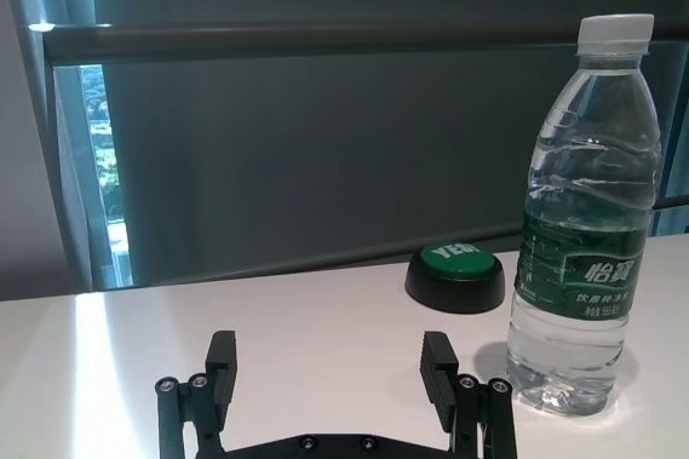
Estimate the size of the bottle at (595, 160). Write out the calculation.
Actual size ≈ 22.0 cm
Edge pixels: (564, 413), (613, 15)
Apparent size = √((613 − 564)² + (413 − 15)²) = 401 px
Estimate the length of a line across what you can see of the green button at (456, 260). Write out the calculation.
Actual size ≈ 5.9 cm
Edge pixels: (423, 260), (493, 260)
Apparent size = 493 − 423 = 70 px
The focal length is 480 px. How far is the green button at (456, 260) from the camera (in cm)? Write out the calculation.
Depth = focal length × actual size ÷ apparent size = 480 × 5.9 ÷ 70 = 40.5 cm
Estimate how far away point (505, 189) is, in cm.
107.7
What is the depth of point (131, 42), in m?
0.542
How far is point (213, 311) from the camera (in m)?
0.404
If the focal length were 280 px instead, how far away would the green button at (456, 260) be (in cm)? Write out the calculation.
Depth = focal length × actual size ÷ apparent size = 280 × 5.9 ÷ 70 = 23.6 cm
